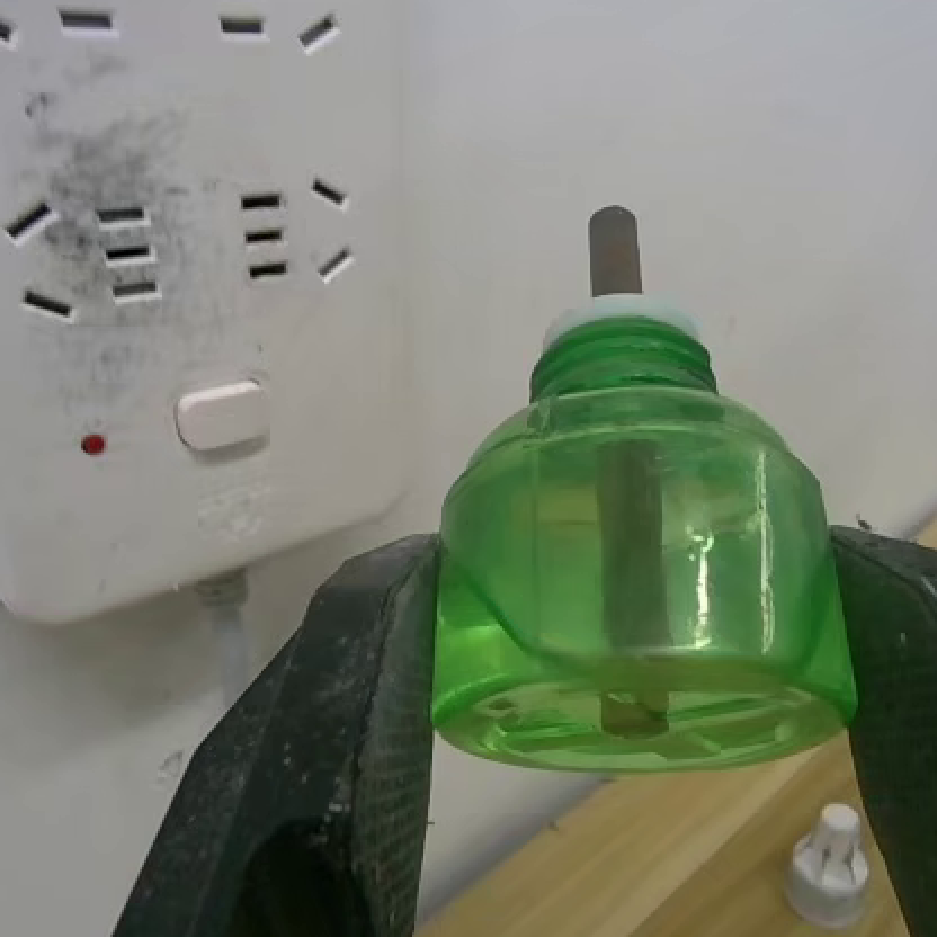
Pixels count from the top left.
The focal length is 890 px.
If every pixel's x is replaced by image width minus x, does the small white cap at column 825, row 884 then sit to the right or left of the bottle at column 640, row 613?
A. left
B. right
A
Of the statements the small white cap at column 825, row 884 is nearer or the bottle at column 640, row 613 is nearer, regarding closeness to the lens, which one is an error?
A. the bottle is nearer
B. the small white cap is nearer
B
Would moving the small white cap at column 825, row 884 leftward in the camera view bring it horizontally closer to the bottle at column 640, row 613?
A. yes
B. no
A
